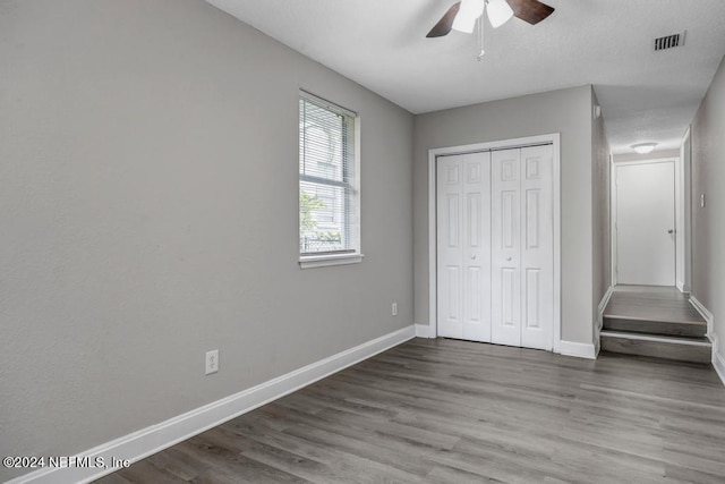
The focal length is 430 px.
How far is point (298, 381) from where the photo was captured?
315 centimetres

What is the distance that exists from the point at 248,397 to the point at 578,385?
236 centimetres

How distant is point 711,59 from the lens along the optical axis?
3.32 m

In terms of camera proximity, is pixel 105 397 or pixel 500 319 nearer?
pixel 105 397

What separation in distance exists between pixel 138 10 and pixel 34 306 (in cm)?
149

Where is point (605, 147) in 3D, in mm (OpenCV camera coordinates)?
(3196, -1237, 5676)

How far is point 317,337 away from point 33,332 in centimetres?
193

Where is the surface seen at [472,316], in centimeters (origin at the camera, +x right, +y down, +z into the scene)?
(117, 79, 456)

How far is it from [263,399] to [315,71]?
244 centimetres

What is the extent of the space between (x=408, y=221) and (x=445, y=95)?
1.35 metres

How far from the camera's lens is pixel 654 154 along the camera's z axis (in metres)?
7.21

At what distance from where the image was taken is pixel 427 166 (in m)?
4.74

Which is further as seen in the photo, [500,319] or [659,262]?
[659,262]

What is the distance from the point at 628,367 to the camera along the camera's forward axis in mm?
3633

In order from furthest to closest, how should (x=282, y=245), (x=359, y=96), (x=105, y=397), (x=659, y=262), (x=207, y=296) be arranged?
(x=659, y=262) → (x=359, y=96) → (x=282, y=245) → (x=207, y=296) → (x=105, y=397)

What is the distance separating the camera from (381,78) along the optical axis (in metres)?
3.74

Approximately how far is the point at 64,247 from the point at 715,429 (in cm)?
350

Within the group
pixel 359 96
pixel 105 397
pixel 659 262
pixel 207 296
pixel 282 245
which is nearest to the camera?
pixel 105 397

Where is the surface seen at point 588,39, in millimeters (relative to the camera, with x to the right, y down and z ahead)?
(1555, -1395, 2969)

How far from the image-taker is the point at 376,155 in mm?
4141

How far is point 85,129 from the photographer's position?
1.95m

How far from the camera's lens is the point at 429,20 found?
107 inches

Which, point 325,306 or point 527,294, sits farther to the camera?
point 527,294
